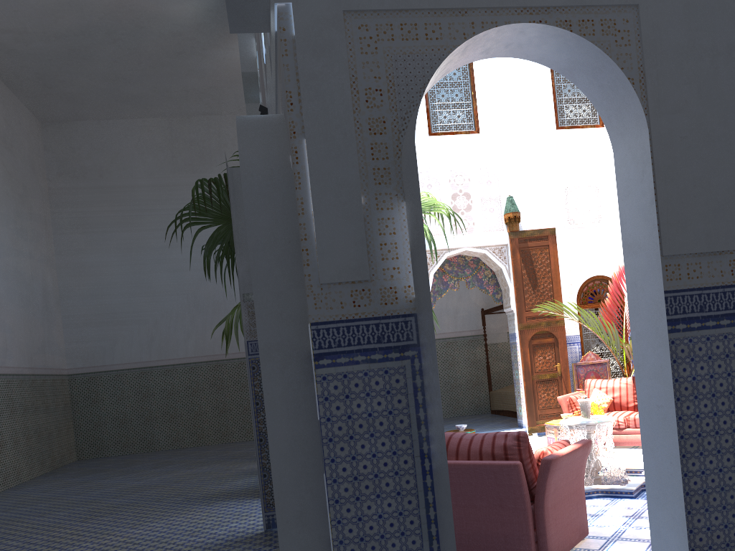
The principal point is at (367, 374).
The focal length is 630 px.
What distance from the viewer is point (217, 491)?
564 centimetres

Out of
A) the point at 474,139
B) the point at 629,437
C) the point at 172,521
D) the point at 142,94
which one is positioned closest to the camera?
the point at 172,521

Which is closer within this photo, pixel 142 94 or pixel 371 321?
pixel 371 321

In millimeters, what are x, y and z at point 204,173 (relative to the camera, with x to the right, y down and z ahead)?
(-2566, -3183, 9925)

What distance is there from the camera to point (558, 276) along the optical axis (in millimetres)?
7698

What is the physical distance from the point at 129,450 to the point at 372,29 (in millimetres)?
9050

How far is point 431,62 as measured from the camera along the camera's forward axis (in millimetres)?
1803

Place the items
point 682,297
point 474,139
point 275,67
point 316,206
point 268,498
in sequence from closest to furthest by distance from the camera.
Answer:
point 316,206, point 682,297, point 275,67, point 268,498, point 474,139

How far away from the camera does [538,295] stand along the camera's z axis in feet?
25.2

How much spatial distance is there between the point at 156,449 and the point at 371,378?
8.76m

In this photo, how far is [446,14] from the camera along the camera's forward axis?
1810 mm

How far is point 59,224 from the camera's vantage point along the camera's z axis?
9.62 metres

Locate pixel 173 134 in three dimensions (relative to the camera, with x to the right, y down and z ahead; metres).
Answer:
(-3.04, -3.77, 9.86)

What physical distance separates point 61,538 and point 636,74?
4.35 m

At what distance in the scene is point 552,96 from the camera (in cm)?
782

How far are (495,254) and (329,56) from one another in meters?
6.23

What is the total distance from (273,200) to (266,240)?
118mm

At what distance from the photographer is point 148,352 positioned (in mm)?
9802

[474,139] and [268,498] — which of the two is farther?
[474,139]

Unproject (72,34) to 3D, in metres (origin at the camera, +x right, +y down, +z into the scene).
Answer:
(-3.45, -3.97, 7.34)

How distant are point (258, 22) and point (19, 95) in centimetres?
815

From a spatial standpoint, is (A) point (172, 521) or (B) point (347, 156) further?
(A) point (172, 521)

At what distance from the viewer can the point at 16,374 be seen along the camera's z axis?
773 centimetres
